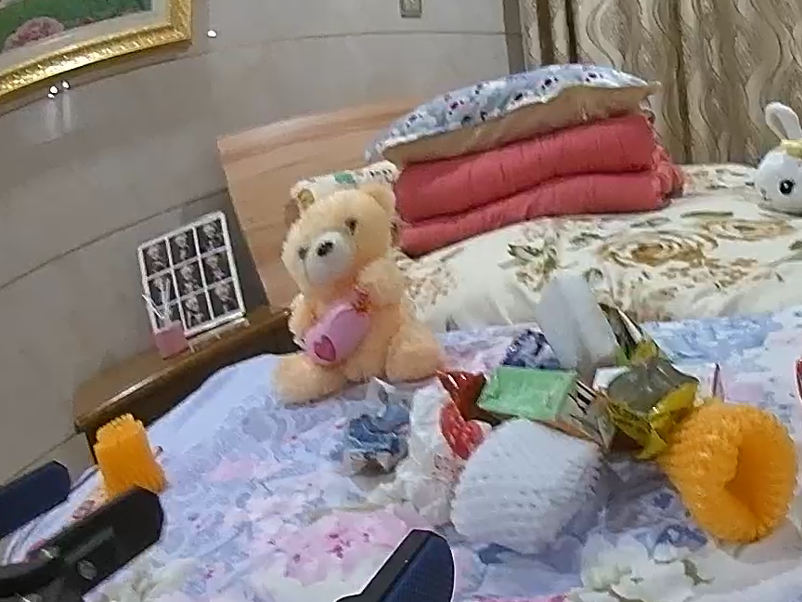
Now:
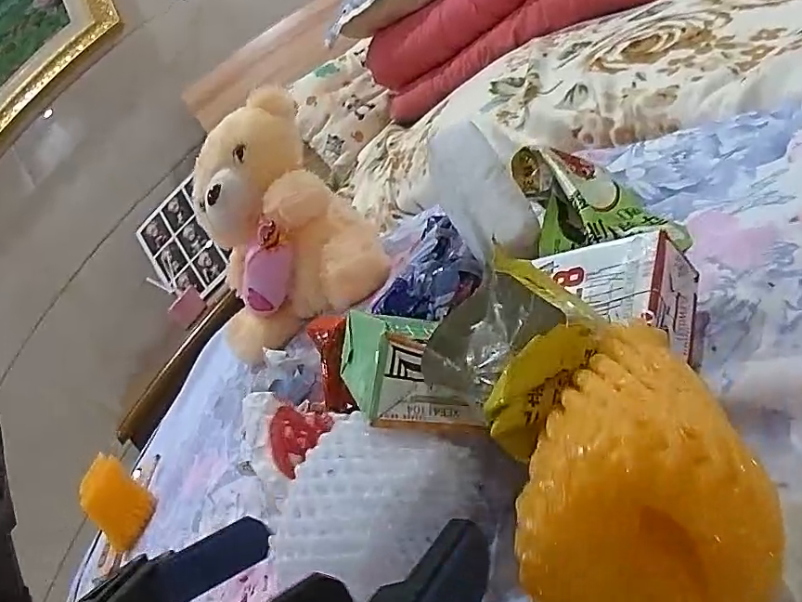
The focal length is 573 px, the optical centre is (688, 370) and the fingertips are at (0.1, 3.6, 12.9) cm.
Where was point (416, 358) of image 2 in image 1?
[585, 391]
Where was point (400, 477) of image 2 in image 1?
[571, 455]
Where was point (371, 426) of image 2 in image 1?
[545, 426]
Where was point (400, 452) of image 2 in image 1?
[569, 442]
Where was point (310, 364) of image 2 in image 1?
[420, 399]
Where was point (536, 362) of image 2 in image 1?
[678, 398]
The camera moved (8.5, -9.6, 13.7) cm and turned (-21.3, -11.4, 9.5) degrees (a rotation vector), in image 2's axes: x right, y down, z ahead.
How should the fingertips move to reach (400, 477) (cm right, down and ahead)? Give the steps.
In image 1: (571, 455)
Lens distortion: too large to triangulate
Depth by eye ≈ 15.6 cm
Right of the camera ≈ -8.8 cm
Down from the camera ≈ 3.3 cm
Offset = (right, down, depth) − fingertips = (-8.8, 3.3, 15.6) − (0.1, 3.6, 12.9) = (-8.9, -0.3, 2.7) cm
Is that point where the fingertips would close? no
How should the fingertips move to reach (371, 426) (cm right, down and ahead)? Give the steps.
In image 1: (545, 426)
Lens distortion: too large to triangulate
Depth by eye ≈ 17.0 cm
Right of the camera ≈ -10.6 cm
Down from the camera ≈ 1.9 cm
Offset = (right, down, depth) − fingertips = (-10.6, 1.9, 17.0) − (0.1, 3.6, 12.9) = (-10.7, -1.7, 4.1) cm
Is that point where the fingertips would close? no
